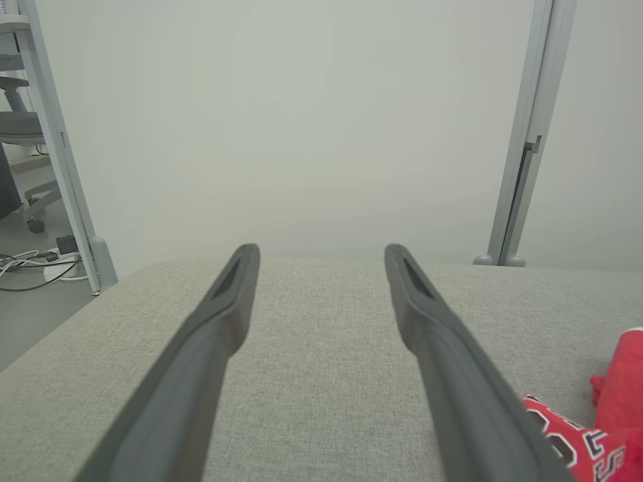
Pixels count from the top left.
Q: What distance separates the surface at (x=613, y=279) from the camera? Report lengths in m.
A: 0.409 meters
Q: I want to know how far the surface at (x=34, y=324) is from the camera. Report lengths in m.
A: 1.050 meters
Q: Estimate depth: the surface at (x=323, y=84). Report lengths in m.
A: 0.652 meters
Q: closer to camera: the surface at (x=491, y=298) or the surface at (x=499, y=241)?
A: the surface at (x=491, y=298)
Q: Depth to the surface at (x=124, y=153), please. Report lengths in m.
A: 0.795 meters
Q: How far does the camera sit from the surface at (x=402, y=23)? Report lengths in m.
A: 0.583 meters
